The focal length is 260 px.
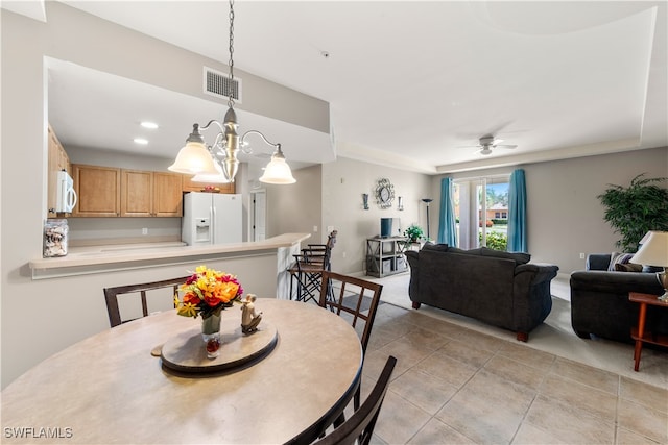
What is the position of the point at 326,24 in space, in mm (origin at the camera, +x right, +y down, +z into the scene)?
(-56, -1417, 1894)

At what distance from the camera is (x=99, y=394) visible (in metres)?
0.80

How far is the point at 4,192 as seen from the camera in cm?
153

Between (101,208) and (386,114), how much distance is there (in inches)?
168

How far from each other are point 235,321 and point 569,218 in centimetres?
692

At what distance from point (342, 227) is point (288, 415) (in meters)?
4.82

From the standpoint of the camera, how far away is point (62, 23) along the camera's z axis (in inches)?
67.6

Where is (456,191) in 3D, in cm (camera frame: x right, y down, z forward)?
(350, -89, 755)

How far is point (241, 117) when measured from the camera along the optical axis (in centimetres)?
256

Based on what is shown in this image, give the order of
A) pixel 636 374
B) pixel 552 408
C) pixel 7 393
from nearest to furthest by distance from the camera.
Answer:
pixel 7 393 → pixel 552 408 → pixel 636 374

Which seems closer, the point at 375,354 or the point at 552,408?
the point at 552,408

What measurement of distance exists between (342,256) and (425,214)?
133 inches

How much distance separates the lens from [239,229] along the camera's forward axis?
15.4ft

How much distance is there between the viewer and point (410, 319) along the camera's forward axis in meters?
3.36

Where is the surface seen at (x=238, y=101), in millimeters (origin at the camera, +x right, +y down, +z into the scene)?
(-865, -1096, 2398)

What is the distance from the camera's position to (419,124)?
4047mm

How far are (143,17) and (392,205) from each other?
5612 millimetres

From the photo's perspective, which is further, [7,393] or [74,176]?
[74,176]

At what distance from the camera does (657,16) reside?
64.8 inches

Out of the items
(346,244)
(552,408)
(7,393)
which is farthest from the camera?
(346,244)

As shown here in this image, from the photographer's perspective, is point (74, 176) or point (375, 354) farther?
point (74, 176)

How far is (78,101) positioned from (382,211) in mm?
5317

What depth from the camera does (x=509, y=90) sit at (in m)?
2.91
